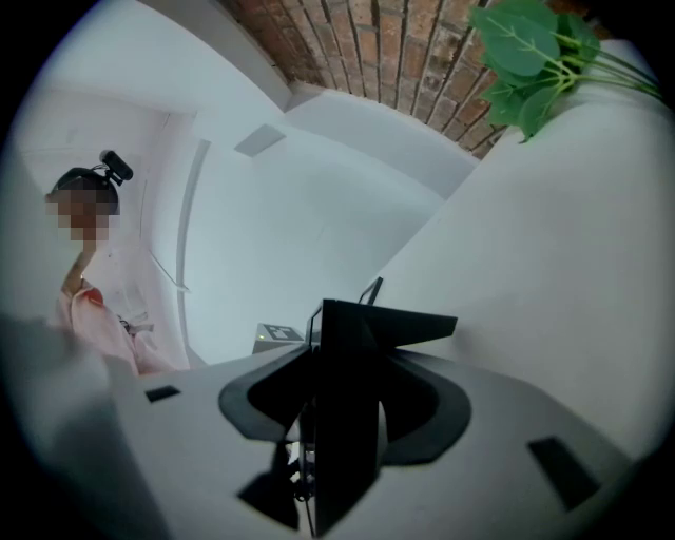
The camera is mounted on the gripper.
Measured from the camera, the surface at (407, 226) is 65.1 centimetres away.
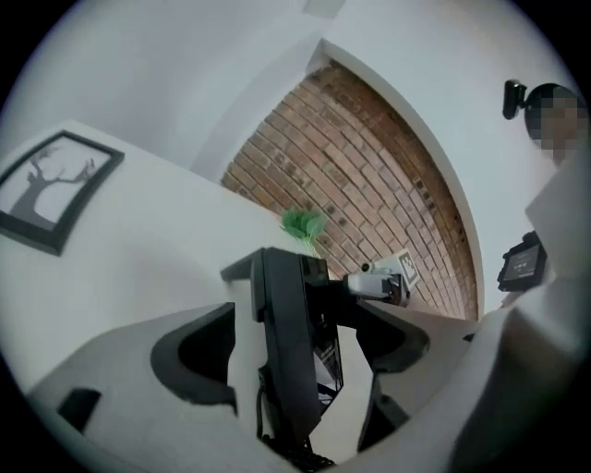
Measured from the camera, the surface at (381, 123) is 46.2 centimetres away.
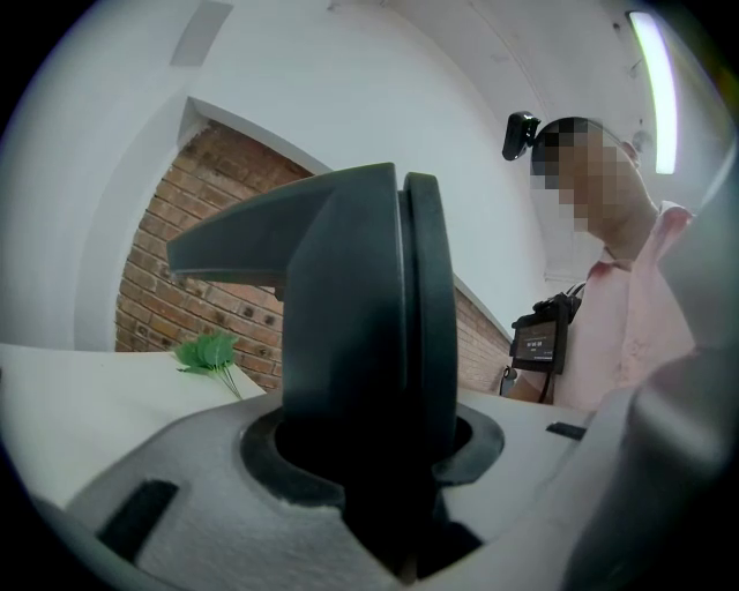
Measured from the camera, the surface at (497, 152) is 99.5 centimetres away.
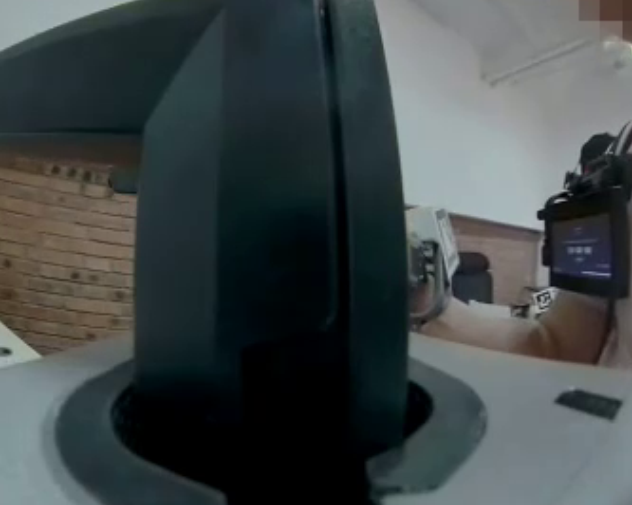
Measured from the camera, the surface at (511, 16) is 174.6 centimetres away.
